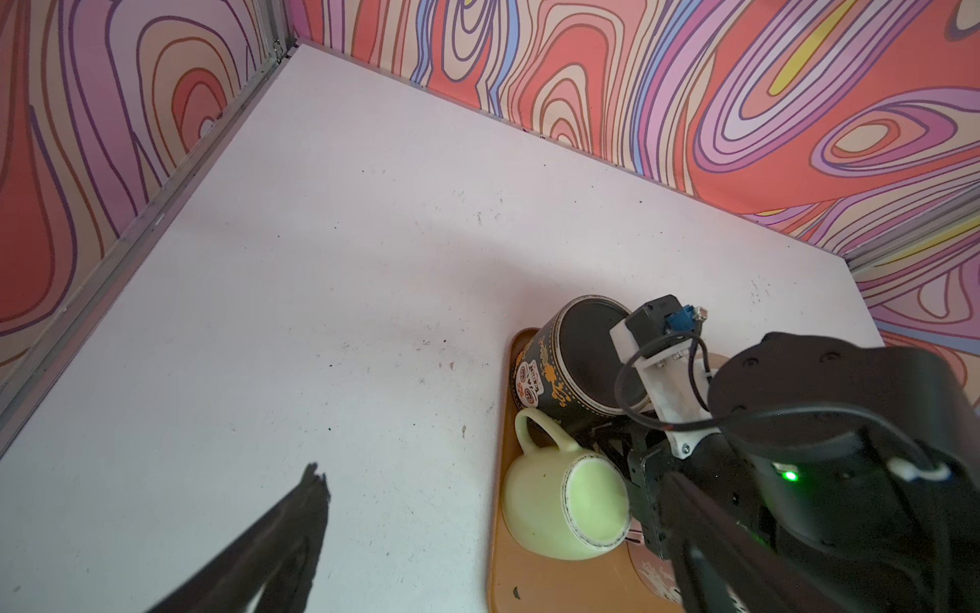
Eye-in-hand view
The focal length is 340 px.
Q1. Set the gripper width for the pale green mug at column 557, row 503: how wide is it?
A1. 0.109m

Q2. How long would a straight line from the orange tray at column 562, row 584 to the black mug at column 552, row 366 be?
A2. Close to 0.187m.

